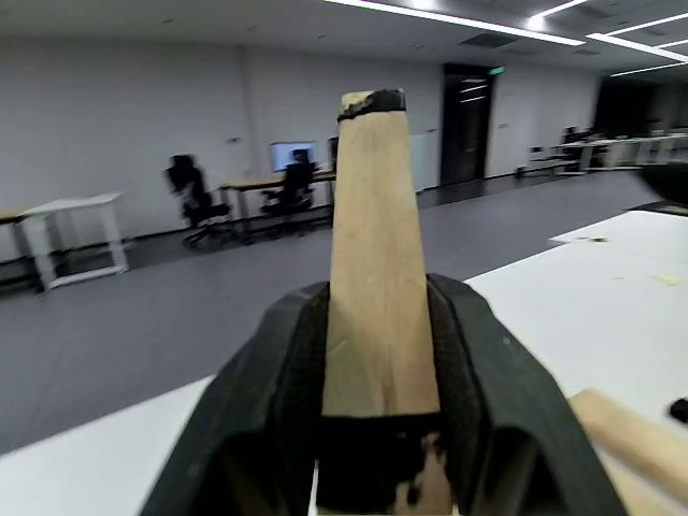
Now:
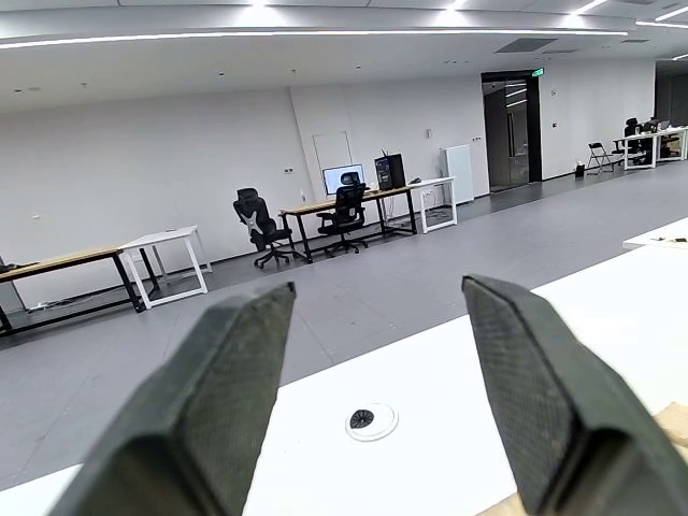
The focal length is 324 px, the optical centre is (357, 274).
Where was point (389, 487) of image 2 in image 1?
hidden
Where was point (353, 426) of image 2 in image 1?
hidden
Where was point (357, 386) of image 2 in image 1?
hidden
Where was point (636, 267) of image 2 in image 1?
[559, 261]
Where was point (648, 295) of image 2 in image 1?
[566, 286]
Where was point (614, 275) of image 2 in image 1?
[539, 268]
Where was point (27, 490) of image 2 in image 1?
out of view
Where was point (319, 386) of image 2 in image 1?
hidden
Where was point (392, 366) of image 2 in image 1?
hidden
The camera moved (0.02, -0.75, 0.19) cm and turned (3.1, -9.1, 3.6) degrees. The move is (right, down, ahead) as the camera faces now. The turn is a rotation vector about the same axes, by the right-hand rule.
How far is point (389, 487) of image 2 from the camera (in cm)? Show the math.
Same point in image 1: hidden, so can't triangulate
Depth ≈ 28.8 cm
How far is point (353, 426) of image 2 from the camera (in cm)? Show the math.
Same point in image 1: hidden, so can't triangulate
Depth ≈ 36.3 cm
